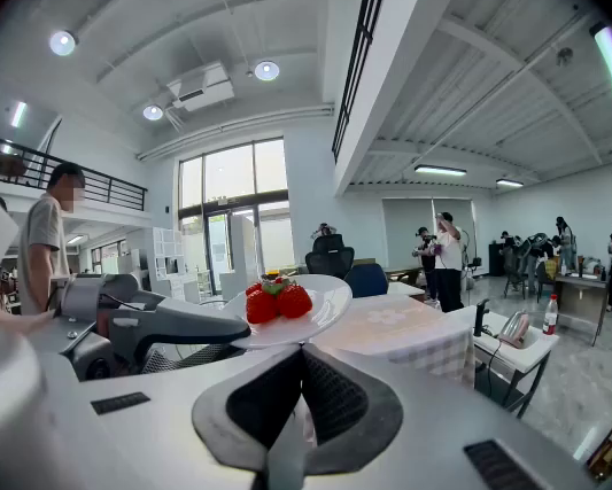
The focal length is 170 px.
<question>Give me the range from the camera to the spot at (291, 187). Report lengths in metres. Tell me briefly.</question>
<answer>The spot at (291, 187) sits about 4.47 metres away.</answer>
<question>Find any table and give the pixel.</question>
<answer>(402, 323)</answer>
